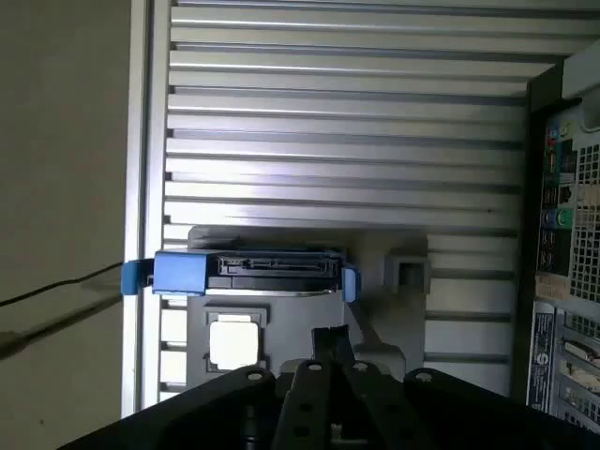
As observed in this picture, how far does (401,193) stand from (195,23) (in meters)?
0.247

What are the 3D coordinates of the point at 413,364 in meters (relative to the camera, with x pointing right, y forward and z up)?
(0.104, 0.337, -0.122)

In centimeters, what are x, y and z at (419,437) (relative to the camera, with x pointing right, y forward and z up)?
(2.6, 7.8, -4.4)

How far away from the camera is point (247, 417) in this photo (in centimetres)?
10.4

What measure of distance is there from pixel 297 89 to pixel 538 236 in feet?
0.808

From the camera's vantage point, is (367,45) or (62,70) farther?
(62,70)

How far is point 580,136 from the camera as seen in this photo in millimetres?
266

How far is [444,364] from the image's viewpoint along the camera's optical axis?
34.0cm

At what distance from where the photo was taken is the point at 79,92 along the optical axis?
3.886ft

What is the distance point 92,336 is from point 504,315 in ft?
3.973

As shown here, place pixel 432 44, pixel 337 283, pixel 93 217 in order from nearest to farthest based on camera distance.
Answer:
pixel 337 283 → pixel 432 44 → pixel 93 217

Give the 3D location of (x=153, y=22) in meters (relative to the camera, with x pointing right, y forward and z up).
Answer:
(-0.137, 0.344, 0.195)

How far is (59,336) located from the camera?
1172mm

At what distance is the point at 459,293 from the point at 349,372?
260 mm

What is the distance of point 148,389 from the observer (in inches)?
13.57

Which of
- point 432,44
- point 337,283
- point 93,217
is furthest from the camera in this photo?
point 93,217

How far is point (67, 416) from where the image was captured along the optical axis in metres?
1.166

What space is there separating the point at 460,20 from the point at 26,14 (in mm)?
1437

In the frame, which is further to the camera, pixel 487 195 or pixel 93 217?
pixel 93 217

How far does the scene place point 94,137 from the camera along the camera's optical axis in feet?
3.872

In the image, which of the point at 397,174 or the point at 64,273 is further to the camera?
the point at 64,273

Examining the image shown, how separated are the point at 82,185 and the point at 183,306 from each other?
1040 mm

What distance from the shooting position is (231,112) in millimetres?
342
